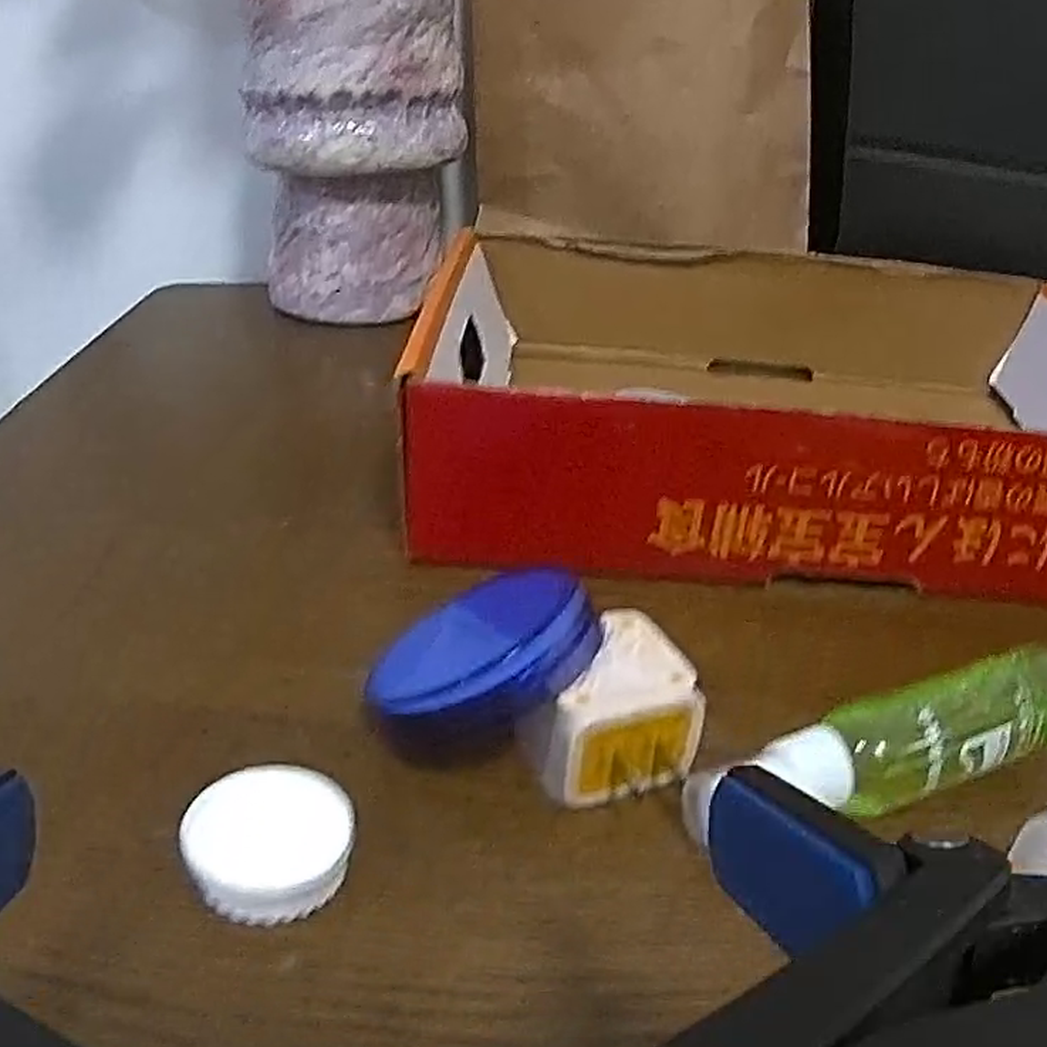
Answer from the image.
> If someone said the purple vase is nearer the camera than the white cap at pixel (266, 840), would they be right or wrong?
wrong
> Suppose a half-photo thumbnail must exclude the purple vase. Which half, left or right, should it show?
right
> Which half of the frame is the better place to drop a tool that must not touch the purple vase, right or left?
right
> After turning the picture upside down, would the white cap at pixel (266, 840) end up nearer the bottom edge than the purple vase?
no
